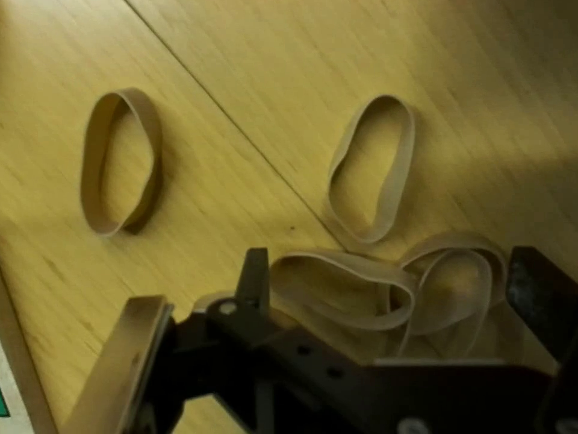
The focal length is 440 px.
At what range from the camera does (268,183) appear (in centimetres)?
16.7

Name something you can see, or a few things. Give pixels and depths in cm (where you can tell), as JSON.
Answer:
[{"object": "table", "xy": [577, 181], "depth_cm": 15.7}, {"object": "tan bands", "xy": [457, 240]}]

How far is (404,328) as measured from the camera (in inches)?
7.04

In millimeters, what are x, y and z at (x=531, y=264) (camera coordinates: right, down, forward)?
(80, 16, 141)

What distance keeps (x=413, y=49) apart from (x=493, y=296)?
100 mm

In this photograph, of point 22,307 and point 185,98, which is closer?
point 185,98

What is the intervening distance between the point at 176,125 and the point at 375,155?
2.90 inches

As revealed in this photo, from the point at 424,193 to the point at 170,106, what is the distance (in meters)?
0.098

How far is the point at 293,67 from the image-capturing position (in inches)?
6.08

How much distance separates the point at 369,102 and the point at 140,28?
0.272 feet

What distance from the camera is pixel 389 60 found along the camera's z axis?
0.151 m

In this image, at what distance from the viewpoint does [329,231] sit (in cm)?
17.1

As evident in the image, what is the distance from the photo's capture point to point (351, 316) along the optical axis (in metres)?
0.178

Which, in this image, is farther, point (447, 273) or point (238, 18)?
point (447, 273)

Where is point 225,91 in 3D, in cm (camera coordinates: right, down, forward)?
(-2.2, -4.5, 15.9)

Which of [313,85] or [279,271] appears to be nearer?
[313,85]

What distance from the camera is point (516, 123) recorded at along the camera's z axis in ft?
0.503

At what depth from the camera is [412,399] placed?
0.243ft
